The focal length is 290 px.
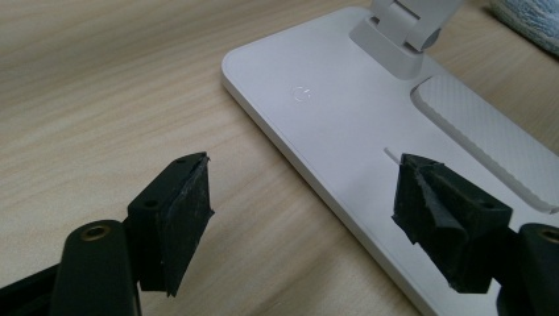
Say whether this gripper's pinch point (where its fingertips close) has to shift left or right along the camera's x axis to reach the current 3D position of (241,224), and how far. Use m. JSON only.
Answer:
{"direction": "left", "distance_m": 0.026}

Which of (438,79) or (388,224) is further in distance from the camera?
(438,79)

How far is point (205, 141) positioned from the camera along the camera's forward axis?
13.5 cm

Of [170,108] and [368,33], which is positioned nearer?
[170,108]

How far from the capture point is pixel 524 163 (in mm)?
141

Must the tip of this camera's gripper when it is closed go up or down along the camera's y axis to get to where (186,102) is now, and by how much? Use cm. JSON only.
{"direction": "up", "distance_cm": 3.5}

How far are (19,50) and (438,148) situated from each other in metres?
0.213

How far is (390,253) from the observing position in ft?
0.353

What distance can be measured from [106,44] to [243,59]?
0.079 m

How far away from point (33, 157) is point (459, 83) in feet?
0.717

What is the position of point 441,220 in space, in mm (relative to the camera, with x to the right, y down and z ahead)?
(36, 14, 62)

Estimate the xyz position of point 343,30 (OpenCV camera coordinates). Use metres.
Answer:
(0.041, -0.079, 0.177)

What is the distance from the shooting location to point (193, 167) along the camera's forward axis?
0.255 ft

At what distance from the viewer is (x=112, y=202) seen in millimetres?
112

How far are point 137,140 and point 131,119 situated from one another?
0.042 ft

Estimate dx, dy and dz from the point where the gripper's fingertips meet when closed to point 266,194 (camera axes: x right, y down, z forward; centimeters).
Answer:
(-1.6, 1.0, 1.5)

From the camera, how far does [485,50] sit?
0.770 ft

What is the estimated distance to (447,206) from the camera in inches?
2.54

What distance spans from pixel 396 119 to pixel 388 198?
0.047 m

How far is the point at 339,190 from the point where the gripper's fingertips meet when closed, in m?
0.017

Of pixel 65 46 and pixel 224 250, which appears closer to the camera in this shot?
pixel 224 250

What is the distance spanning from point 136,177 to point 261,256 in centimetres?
6.2

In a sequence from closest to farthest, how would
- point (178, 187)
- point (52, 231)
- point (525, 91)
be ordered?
point (178, 187) → point (52, 231) → point (525, 91)

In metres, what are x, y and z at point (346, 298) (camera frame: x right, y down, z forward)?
(0.026, 0.055, 0.110)

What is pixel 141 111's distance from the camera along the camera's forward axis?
138mm

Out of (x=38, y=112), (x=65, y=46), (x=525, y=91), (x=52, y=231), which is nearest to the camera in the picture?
(x=52, y=231)

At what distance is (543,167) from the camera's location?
5.60 inches
